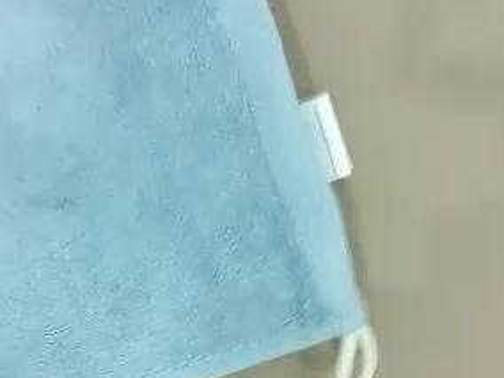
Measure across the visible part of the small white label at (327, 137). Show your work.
Real size: about 3.2 cm
Edges: (313, 96), (342, 178)
Size in pixels = sqrt((342 - 313)^2 + (178 - 96)^2) = 87 px
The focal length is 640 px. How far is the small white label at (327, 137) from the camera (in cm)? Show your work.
Distance = focal length * real size / size in pixels = 640 * 3.2 / 87 = 23.5 cm
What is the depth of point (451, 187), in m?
0.24
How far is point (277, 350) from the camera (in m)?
0.25
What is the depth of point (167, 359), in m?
0.25
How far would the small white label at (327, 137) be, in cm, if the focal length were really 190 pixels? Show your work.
Distance = focal length * real size / size in pixels = 190 * 3.2 / 87 = 7.0 cm
